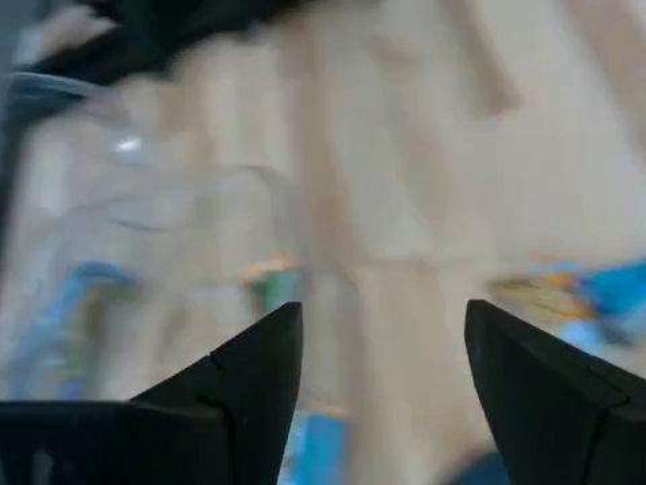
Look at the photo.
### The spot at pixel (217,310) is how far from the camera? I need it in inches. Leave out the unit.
12.5

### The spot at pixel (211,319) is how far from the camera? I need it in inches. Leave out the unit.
12.5

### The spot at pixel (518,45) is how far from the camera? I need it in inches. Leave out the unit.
11.8

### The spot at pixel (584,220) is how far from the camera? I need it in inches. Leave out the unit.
9.5

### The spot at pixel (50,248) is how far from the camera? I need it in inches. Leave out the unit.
16.4

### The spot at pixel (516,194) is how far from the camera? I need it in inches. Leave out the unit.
10.3

